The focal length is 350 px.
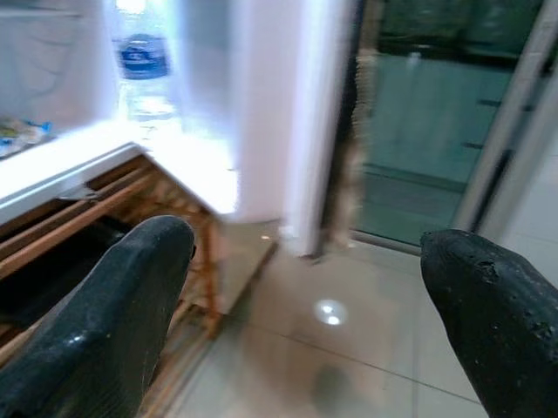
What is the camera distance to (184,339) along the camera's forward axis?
3.073ft

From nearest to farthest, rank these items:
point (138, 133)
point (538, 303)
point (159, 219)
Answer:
point (538, 303) < point (159, 219) < point (138, 133)

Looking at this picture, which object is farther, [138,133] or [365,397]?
[365,397]

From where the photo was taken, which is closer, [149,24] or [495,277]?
[495,277]

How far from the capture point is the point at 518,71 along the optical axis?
3.307 feet

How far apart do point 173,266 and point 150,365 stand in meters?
0.022

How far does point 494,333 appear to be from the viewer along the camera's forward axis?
6.9 cm

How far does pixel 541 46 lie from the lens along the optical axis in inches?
37.89

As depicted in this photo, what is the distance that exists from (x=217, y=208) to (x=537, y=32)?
3.475ft

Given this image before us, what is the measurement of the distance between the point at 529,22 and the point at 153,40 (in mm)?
1037

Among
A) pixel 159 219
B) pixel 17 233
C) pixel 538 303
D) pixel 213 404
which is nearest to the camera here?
pixel 538 303

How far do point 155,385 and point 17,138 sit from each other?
66.1cm

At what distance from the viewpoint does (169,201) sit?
2.372ft

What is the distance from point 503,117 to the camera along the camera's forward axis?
1.060 meters

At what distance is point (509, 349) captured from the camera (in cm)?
6.5

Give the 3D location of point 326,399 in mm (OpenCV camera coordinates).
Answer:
(123, 482, 867)

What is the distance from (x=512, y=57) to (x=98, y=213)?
1.145m

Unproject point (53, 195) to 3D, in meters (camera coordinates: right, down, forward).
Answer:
(-0.276, -0.011, 0.436)

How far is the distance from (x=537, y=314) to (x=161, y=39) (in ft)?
1.547

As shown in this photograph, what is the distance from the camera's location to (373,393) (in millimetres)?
886

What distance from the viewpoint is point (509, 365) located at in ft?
0.214

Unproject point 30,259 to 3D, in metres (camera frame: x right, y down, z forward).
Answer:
(-0.295, 0.065, 0.422)
